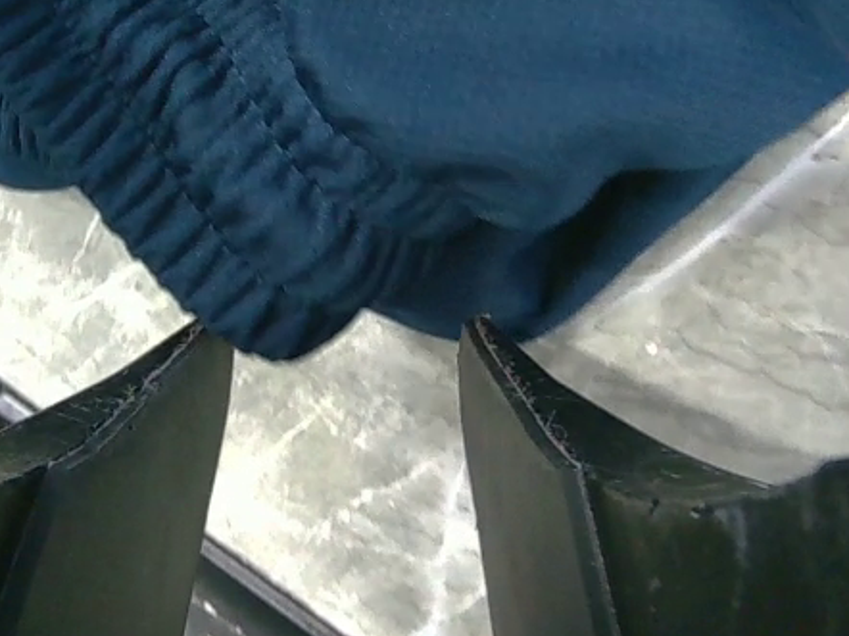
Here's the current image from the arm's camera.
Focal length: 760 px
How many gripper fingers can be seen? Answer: Two
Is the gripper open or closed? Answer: Open
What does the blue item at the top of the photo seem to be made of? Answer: It seems to be made of soft woven fabric.
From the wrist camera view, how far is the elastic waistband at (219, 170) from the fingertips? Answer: 50 mm
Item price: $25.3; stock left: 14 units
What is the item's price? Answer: $25.3
